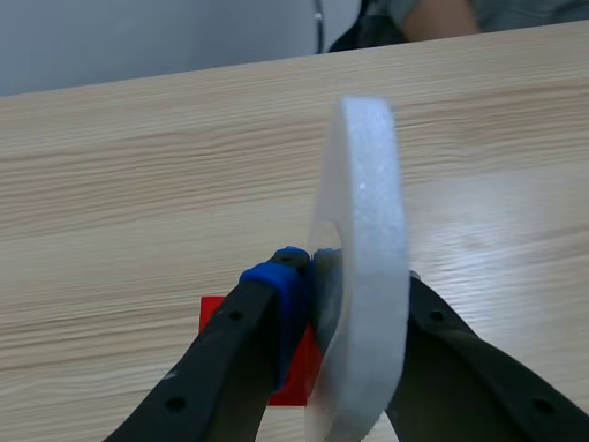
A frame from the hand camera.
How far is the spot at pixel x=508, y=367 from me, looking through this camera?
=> approx. 91 mm
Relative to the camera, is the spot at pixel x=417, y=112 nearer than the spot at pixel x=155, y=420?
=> nope
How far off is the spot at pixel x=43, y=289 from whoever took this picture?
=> approx. 253 mm
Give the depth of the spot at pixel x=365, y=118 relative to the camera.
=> approx. 103 mm
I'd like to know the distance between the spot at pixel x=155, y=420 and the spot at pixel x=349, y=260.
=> approx. 48 mm
